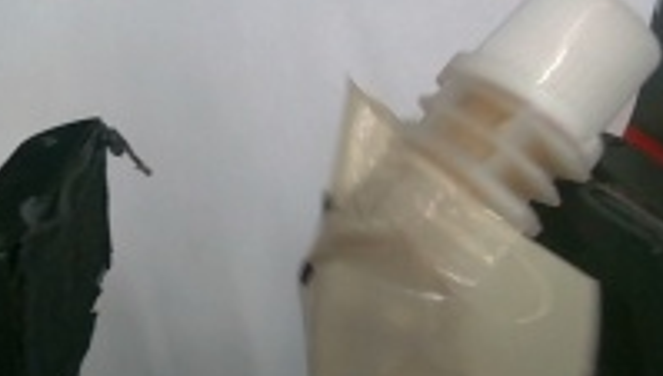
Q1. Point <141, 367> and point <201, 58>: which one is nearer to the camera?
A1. point <141, 367>

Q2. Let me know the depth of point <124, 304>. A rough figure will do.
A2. 0.23 m

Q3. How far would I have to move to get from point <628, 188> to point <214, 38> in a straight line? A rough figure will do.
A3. 0.21 m

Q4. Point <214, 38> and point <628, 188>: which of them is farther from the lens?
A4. point <214, 38>

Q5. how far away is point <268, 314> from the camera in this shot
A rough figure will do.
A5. 0.23 m

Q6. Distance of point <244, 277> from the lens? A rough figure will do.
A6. 0.23 m

